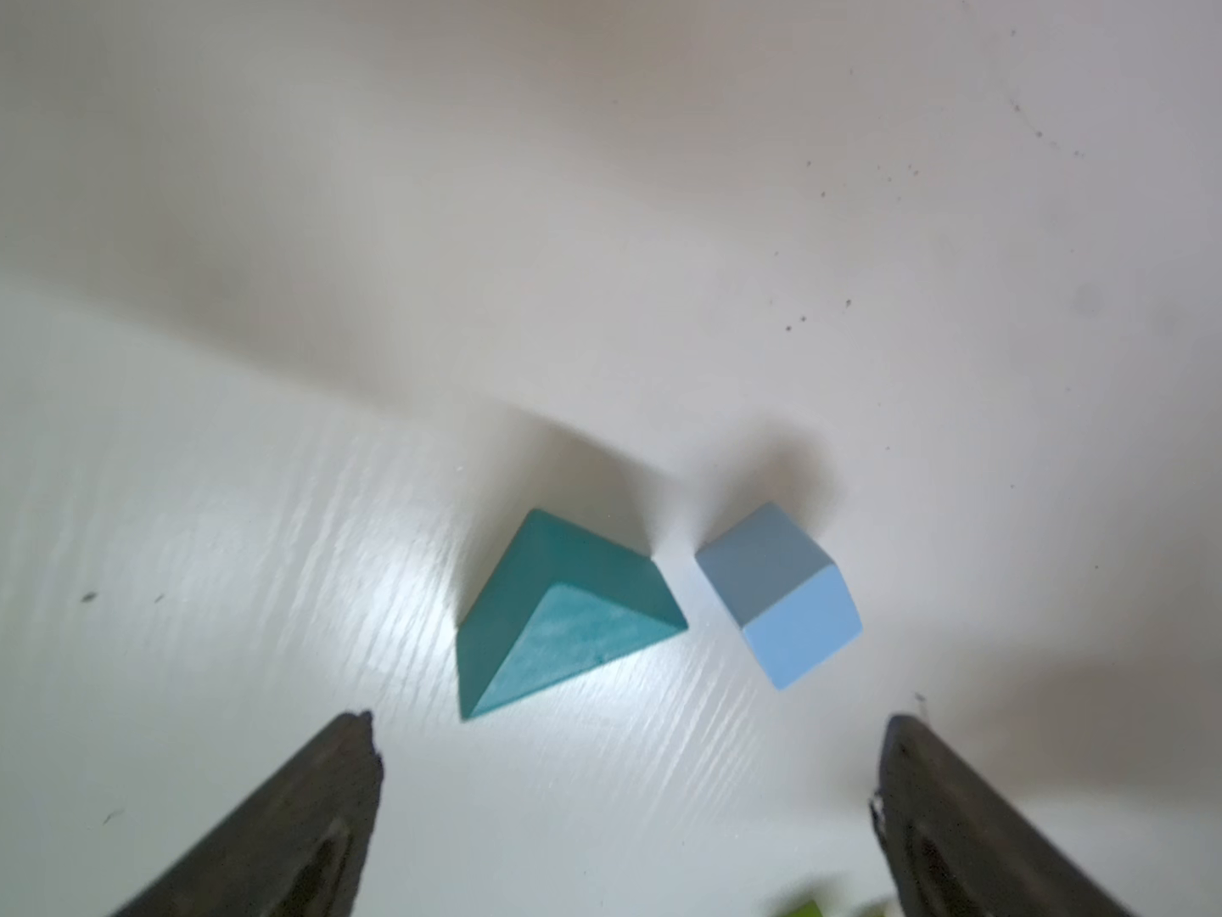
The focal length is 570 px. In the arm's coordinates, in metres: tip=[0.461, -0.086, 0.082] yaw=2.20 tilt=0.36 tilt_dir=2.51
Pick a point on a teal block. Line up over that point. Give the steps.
Teal block: pixel (575, 603)
Where the gripper would land: (574, 608)
Error right in the image ≈ 0.001 m
Error up in the image ≈ 0.001 m
Image right, in the arm's axes = (cos(yaw), sin(yaw)) = (cos(2.20), sin(2.20)) = (-0.589, 0.808)
Image up, in the arm's axes = (-sin(yaw), cos(yaw)) = (-0.808, -0.589)
Move = error right × image right + error up × image up = 0.001 × (-0.589, 0.808) + 0.001 × (-0.808, -0.589) = (-0.001, 0.000) m
New position = tip + move = (0.461, -0.086) + (-0.001, 0.000) = (0.460, -0.086) m
Distance to move = √((-0.001)² + 0.000²) = 0.001 m
Already lined up (within 0.02 m)? 0.001 < 0.02, so yes
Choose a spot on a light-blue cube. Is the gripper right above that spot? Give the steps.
Light-blue cube: pixel (774, 575)
Where the gripper would land: (574, 608)
Error right in the image ≈ 0.056 m
Error up in the image ≈ -0.008 m (as if seen from straight overhead; perspective puts the point's pixel above the landing spot)
Image right, in the arm's axes = (cos(yaw), sin(yaw)) = (cos(2.20), sin(2.20)) = (-0.589, 0.808)
Image up, in the arm's axes = (-sin(yaw), cos(yaw)) = (-0.808, -0.589)
Move = error right × image right + error up × image up = 0.056 × (-0.589, 0.808) + (-0.008) × (-0.808, -0.589) = (-0.027, 0.050) m
New position = tip + move = (0.461, -0.086) + (-0.027, 0.050) = (0.434, -0.036) m
Distance to move = √((-0.027)² + 0.050²) = 0.057 m
Lined up (within 0.02 m)? 0.057 ≥ 0.02, so no
